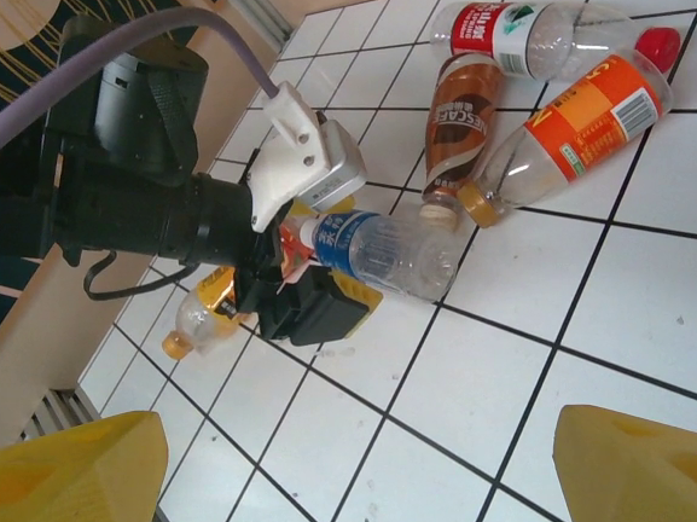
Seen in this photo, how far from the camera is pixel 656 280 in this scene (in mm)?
310

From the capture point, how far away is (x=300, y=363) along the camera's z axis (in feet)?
1.512

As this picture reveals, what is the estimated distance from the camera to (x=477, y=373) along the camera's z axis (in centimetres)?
35.3

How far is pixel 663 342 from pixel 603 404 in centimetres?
5.3

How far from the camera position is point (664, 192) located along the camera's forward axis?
0.331 metres

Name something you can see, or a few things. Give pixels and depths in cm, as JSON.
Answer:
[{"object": "brown-label bottle", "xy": [458, 120], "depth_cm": 40.8}, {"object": "orange-label bottle", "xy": [579, 127], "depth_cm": 33.2}, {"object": "red-label bottle", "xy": [526, 33], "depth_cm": 39.6}]

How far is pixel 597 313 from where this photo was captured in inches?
12.67

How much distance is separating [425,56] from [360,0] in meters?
0.228

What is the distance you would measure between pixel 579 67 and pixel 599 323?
22.1 cm

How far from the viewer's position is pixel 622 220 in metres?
0.340

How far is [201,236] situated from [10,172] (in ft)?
0.329

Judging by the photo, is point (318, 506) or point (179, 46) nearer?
point (179, 46)

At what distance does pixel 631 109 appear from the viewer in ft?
1.056

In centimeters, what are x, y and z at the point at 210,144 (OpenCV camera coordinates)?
(-23.8, -20.2, 82.3)

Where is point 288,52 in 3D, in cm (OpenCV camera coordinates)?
(-10.1, -34.8, 79.1)

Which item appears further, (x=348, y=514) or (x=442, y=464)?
(x=348, y=514)

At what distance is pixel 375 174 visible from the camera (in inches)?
20.57

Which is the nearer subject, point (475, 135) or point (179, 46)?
point (179, 46)
